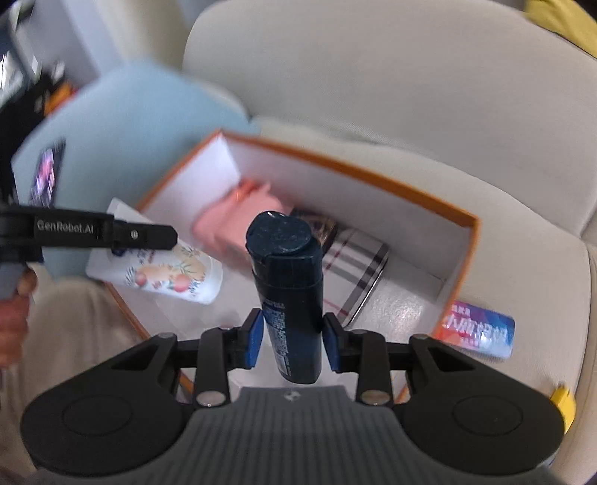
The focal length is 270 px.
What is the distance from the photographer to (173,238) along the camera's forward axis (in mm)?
201

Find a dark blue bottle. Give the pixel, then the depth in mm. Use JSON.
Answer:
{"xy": [287, 284], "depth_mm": 102}

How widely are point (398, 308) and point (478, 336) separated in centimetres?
9.2

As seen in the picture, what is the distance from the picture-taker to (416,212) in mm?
231

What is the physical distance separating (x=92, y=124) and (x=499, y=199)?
62.7 cm

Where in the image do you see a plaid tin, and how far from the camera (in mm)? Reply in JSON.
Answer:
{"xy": [358, 272], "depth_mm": 285}

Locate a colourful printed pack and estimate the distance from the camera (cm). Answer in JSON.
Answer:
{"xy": [481, 332], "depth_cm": 22.0}

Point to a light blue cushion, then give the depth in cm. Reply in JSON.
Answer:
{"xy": [123, 149], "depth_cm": 34.7}

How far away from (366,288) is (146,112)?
0.422 meters

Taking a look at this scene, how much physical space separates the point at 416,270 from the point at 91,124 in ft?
1.636

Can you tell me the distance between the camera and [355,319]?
0.882ft

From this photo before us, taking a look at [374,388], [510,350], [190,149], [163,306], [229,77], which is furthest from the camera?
[229,77]

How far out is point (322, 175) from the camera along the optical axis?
277 mm

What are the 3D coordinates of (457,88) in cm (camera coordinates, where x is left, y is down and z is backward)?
(-24.5, -24.3, -31.9)

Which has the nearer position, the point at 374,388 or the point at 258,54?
the point at 374,388

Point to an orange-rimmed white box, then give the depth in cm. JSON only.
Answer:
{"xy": [347, 175], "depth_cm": 25.5}

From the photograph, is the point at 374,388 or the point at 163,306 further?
the point at 163,306

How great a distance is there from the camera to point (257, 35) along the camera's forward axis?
0.444 meters

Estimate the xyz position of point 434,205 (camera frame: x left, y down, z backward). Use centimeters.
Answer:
(-11.4, -3.5, -21.0)

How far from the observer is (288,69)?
47.1 cm

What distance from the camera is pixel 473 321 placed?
227 mm

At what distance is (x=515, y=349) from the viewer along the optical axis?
0.693 feet
